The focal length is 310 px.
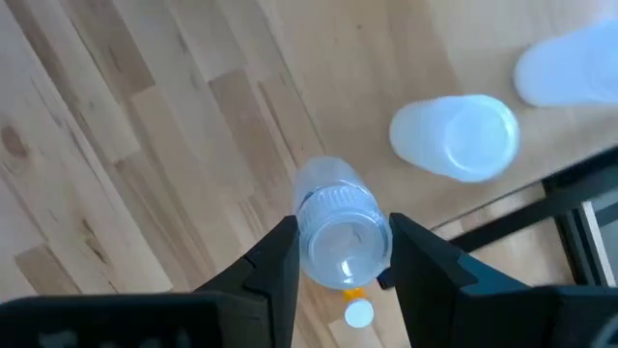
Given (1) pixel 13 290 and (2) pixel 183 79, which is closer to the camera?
(2) pixel 183 79

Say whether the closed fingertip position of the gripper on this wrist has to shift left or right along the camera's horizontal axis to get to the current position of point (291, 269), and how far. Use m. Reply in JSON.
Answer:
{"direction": "left", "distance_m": 0.017}

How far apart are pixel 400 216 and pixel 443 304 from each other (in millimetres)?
40

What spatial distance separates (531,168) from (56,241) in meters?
0.427

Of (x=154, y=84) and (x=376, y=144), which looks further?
(x=154, y=84)

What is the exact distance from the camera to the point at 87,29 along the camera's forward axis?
0.291 m

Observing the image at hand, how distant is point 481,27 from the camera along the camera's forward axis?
0.165 meters

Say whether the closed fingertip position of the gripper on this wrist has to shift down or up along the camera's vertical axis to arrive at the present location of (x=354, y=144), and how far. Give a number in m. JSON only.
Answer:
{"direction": "up", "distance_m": 0.035}

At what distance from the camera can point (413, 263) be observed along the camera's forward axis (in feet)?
0.260

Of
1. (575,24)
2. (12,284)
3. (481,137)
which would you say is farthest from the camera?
(12,284)

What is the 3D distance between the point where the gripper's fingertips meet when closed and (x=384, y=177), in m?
0.075

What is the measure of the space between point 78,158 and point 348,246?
32.9cm

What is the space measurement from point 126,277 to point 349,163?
29.7 centimetres

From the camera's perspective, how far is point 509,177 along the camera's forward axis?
179 millimetres

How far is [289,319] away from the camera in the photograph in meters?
0.085

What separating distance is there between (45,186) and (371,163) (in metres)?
0.335

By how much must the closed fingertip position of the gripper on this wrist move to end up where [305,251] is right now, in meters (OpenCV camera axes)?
(-0.013, 0.005, -0.013)

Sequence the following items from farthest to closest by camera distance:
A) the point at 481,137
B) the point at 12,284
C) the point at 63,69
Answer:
the point at 12,284 → the point at 63,69 → the point at 481,137

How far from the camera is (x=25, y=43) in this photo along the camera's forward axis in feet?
0.953

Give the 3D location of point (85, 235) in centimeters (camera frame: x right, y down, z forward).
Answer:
(-24.0, 6.4, 32.4)

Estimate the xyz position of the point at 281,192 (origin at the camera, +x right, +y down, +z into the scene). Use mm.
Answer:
(-35, 19, 328)

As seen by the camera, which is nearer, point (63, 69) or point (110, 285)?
point (63, 69)

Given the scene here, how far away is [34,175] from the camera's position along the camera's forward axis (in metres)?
0.311

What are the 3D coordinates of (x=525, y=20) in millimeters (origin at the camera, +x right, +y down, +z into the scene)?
(112, -82, 165)

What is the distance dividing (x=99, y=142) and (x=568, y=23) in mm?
382

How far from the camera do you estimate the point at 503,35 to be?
0.166 metres

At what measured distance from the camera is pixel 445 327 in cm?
6.5
